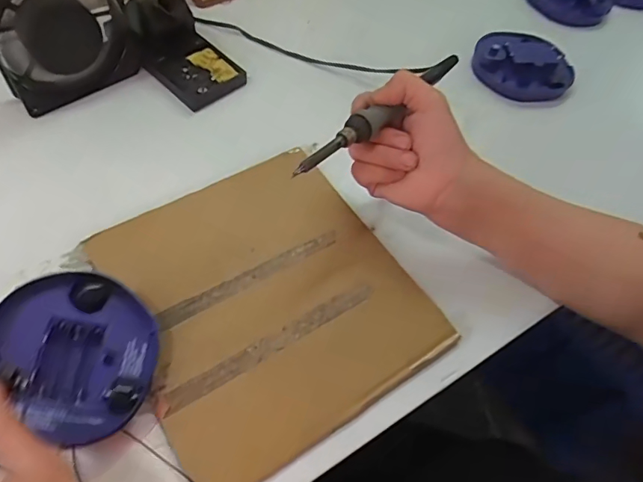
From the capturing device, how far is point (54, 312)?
0.315m

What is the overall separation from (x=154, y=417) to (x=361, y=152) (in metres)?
0.241

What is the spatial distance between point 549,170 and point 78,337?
0.556m

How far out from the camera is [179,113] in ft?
1.554

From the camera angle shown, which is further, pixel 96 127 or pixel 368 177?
pixel 96 127

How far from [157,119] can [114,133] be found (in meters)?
0.044

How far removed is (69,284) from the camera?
1.055 ft

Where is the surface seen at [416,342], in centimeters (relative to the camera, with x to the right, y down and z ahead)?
(7.3, 7.8, 37.5)

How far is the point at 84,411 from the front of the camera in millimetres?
302

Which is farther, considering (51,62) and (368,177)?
(51,62)

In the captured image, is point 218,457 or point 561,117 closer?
point 218,457

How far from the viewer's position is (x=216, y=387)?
334 mm

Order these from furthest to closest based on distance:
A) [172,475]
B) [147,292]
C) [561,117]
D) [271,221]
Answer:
[561,117]
[271,221]
[147,292]
[172,475]

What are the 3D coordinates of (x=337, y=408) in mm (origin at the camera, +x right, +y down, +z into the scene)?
(11, 119, 344)

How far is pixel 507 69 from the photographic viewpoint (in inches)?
21.68

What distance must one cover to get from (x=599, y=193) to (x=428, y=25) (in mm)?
749

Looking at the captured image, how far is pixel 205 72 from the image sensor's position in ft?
1.622

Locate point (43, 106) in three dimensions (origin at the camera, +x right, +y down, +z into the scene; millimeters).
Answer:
(-264, -128, 439)

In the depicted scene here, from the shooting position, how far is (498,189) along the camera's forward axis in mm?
375

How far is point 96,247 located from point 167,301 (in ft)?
0.241

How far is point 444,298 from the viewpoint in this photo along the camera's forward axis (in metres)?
0.401

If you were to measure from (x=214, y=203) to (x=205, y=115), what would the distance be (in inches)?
4.89

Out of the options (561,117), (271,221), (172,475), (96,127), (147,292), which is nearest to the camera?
(172,475)
